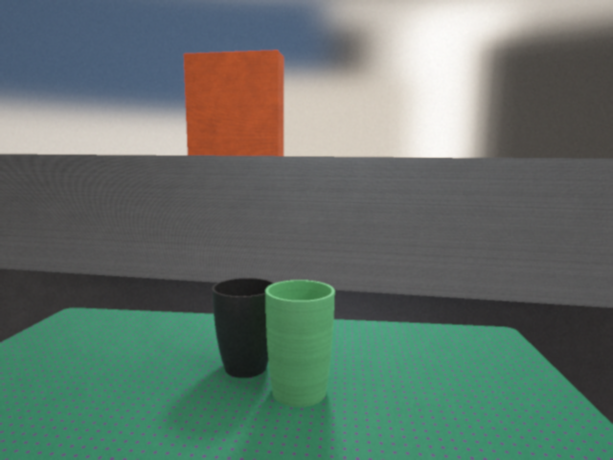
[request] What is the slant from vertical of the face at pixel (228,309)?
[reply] ~1°
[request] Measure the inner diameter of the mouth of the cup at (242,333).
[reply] ~6.0 cm
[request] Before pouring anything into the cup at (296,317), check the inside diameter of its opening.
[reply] ~5.7 cm
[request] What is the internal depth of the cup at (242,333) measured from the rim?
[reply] ~8.4 cm
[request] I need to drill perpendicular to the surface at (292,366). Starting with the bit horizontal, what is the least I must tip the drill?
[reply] ~4°
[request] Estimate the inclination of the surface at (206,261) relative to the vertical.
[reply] ~0°
